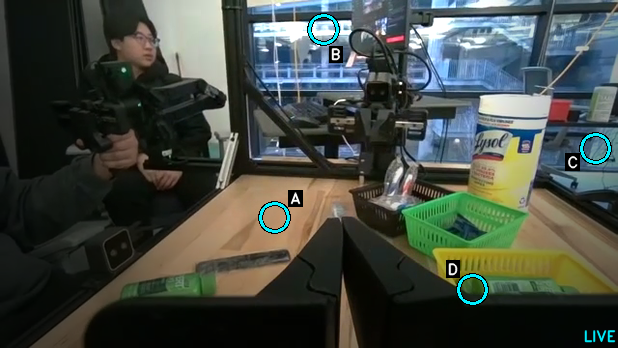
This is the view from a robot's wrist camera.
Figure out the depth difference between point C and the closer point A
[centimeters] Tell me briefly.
Close to 254.1 centimetres.
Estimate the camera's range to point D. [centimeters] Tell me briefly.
Maybe 33.7 centimetres.
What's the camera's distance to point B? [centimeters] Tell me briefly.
I'd say 337.2 centimetres.
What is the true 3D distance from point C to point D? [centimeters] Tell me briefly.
They're about 386.9 centimetres apart.
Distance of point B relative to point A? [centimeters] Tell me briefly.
323.9 centimetres or so.
